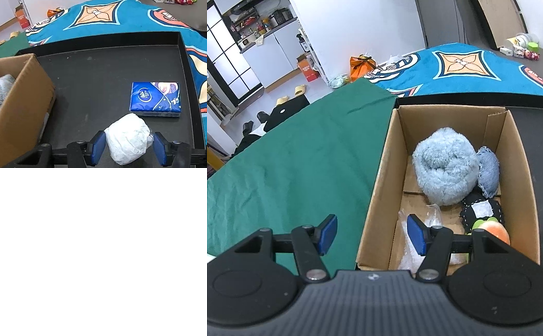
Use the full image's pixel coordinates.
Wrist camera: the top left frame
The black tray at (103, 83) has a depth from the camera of 0.282 meters.
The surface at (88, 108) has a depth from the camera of 0.253 meters.
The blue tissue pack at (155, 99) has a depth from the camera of 0.211 meters.
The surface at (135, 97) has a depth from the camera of 0.220 meters.
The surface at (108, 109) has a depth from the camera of 0.243 meters.
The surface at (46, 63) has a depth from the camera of 0.366 meters.
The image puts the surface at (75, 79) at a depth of 0.305 meters.
